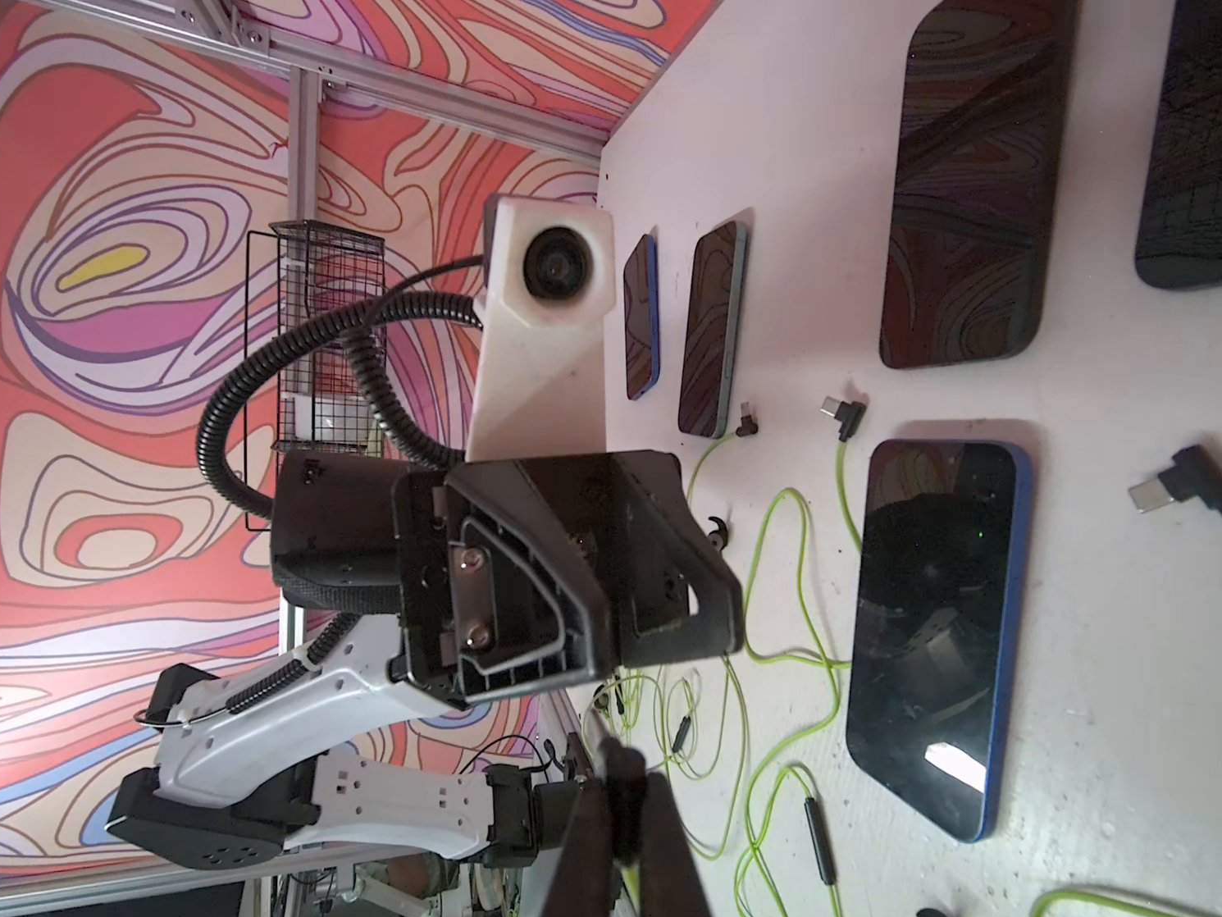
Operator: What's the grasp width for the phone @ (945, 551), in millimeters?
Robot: 73
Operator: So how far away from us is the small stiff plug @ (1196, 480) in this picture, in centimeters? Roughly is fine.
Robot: 16
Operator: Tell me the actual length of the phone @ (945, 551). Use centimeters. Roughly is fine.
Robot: 15
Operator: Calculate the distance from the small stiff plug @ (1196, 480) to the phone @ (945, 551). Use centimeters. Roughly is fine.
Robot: 8
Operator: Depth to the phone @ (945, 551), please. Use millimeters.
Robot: 236
